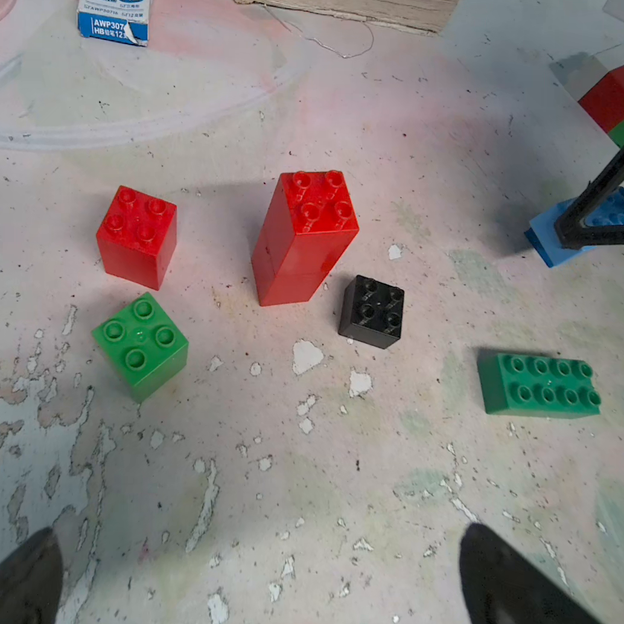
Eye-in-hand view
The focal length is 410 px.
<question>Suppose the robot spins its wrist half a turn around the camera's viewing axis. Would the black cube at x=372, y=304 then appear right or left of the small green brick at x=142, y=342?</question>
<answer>left</answer>
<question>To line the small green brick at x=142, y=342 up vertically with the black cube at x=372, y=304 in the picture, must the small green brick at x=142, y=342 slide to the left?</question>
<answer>no</answer>
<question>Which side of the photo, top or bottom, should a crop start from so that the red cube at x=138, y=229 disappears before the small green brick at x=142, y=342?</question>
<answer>top</answer>
